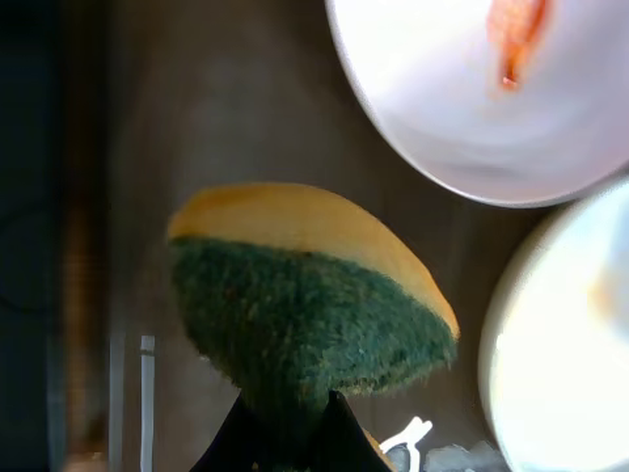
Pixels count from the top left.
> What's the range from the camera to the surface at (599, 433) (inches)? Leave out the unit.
9.8
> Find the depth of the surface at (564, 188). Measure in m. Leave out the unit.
0.200
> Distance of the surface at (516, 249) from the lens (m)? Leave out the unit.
0.217
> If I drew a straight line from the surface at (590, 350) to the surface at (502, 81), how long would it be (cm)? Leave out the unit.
15.3
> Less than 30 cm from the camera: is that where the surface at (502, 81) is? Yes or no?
Yes
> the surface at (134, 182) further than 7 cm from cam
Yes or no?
Yes
